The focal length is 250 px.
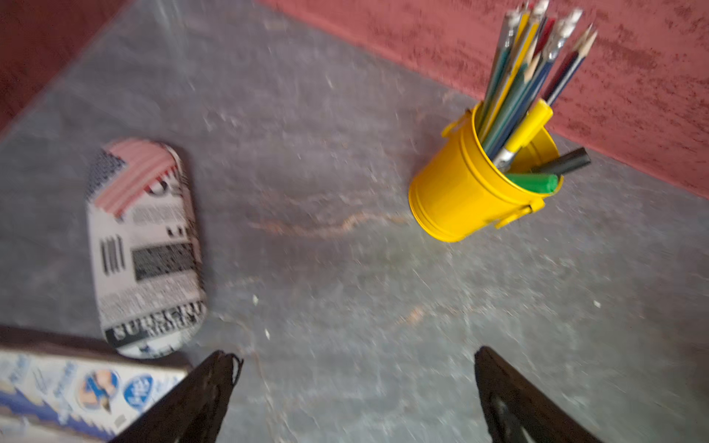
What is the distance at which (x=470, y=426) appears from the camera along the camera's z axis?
230mm

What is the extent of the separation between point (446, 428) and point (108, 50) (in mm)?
489

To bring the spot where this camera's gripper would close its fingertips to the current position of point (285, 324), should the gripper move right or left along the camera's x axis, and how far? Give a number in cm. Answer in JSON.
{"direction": "left", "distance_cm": 5.9}

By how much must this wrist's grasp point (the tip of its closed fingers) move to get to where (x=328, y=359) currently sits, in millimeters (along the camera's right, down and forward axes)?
(-21, 63, 122)

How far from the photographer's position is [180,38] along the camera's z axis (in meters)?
0.296

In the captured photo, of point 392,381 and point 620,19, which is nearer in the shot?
point 392,381

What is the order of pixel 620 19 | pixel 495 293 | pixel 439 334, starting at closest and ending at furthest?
pixel 439 334, pixel 495 293, pixel 620 19

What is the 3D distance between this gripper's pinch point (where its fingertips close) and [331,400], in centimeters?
14.4

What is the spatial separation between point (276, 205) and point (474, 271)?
23.6 cm

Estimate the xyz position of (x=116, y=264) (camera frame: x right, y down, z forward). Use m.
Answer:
(-0.162, 0.028, 0.171)

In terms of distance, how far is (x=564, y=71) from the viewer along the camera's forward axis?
0.181m

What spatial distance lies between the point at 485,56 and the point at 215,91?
0.388m

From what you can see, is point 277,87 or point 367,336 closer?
point 367,336

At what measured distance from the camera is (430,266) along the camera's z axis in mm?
280

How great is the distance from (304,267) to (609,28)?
0.486m

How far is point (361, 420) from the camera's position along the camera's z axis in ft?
0.682

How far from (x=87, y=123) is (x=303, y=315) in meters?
0.262

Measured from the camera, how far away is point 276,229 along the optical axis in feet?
0.806

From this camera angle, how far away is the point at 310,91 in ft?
1.060

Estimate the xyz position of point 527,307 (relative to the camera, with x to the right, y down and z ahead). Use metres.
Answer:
(0.209, 0.097, 0.298)

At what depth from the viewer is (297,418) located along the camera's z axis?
19.6 centimetres

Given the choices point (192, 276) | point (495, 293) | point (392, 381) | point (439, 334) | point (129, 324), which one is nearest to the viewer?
point (129, 324)

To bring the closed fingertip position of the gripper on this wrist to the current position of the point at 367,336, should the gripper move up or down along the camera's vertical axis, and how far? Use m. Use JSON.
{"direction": "down", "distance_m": 0.051}

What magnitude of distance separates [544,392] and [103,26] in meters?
0.605

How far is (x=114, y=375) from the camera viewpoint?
0.163m

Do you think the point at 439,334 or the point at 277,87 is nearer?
the point at 439,334

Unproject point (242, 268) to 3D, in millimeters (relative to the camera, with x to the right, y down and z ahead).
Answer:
(-98, 40, 224)
